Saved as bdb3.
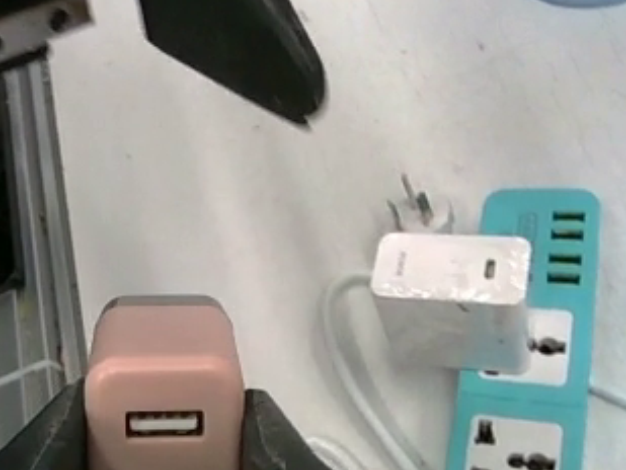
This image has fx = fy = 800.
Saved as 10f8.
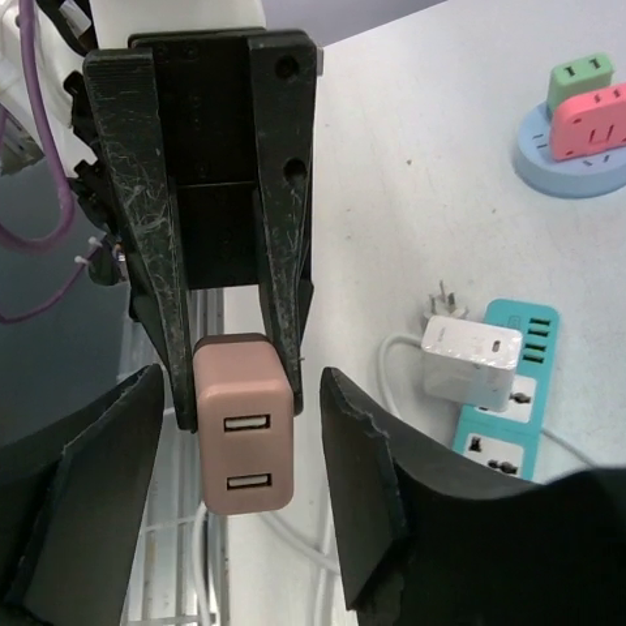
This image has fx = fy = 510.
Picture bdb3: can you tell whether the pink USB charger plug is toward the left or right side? Left
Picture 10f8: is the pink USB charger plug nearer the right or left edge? Right
